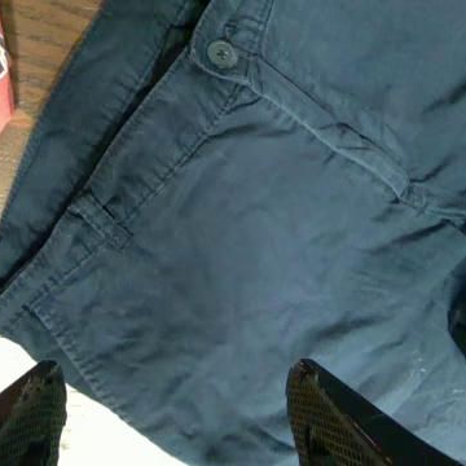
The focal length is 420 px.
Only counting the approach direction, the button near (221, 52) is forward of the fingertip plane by 7.7 in.
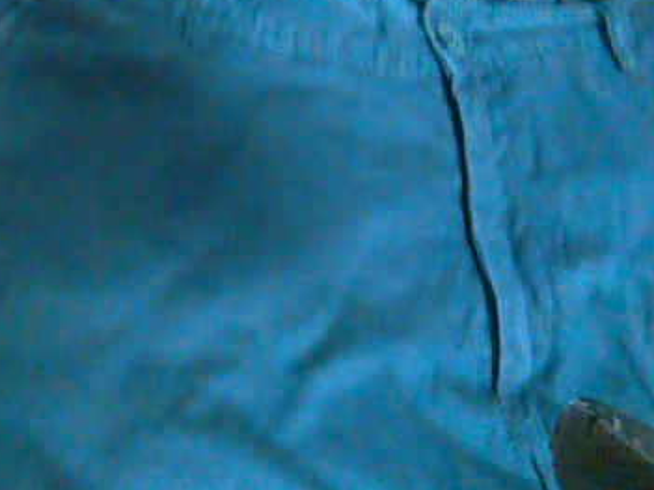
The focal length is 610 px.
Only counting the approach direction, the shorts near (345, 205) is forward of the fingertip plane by 6.4 in.
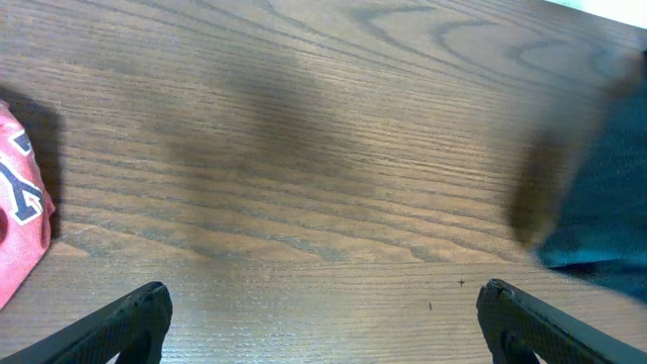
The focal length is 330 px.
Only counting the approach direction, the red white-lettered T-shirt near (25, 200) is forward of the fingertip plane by 3.7 in.
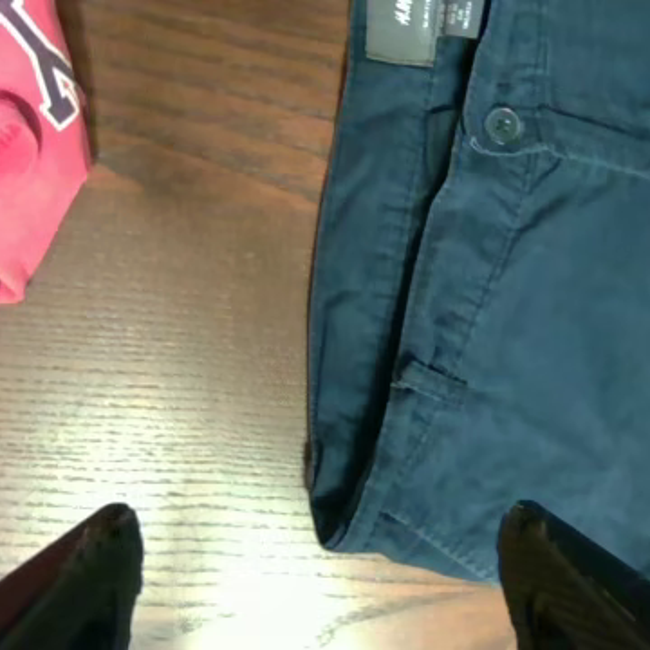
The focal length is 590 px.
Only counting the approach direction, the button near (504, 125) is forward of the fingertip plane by 7.3 in.
